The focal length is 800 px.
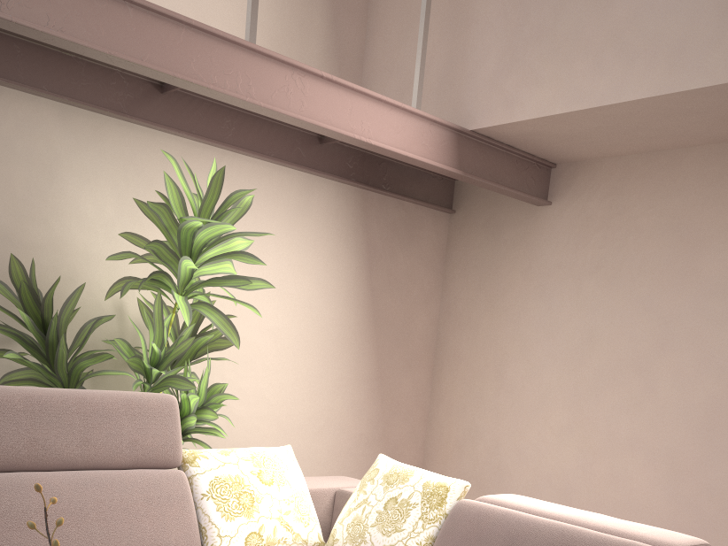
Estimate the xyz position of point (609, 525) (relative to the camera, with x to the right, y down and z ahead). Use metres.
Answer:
(0.76, 0.76, 2.37)

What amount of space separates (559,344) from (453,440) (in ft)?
2.96

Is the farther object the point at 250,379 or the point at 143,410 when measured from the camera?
the point at 250,379

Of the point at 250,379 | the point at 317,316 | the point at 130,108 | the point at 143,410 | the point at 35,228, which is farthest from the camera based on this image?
the point at 317,316

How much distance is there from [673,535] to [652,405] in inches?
63.1

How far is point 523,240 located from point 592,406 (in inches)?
40.4

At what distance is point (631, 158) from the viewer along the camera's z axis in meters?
4.15

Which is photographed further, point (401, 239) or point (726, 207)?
point (401, 239)

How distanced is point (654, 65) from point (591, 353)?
139cm

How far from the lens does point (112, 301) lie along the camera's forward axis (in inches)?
143

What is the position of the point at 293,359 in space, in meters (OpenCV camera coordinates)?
(-0.37, 0.45, 4.25)

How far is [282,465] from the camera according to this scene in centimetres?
296

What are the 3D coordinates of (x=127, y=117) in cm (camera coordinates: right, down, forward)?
(-99, -62, 368)

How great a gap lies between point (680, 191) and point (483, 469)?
177 cm

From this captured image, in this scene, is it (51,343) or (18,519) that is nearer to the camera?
(18,519)

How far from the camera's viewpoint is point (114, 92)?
12.1ft

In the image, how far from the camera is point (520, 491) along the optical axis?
14.1 ft

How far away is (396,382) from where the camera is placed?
15.5 feet

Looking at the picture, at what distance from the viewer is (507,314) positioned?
457cm

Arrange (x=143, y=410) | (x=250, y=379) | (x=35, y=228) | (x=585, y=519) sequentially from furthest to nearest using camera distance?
1. (x=250, y=379)
2. (x=35, y=228)
3. (x=143, y=410)
4. (x=585, y=519)

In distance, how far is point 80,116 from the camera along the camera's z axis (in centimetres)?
359

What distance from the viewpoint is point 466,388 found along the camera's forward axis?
186 inches

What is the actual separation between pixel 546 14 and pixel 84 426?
2.60m
